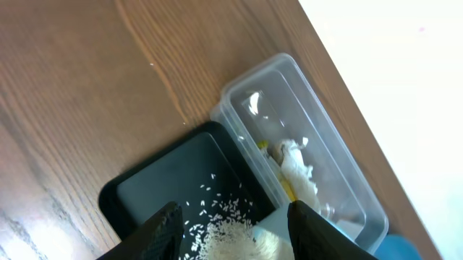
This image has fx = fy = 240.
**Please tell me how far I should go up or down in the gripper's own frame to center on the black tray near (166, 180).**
14.2 cm down

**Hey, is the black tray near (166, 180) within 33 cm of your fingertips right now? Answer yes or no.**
Yes

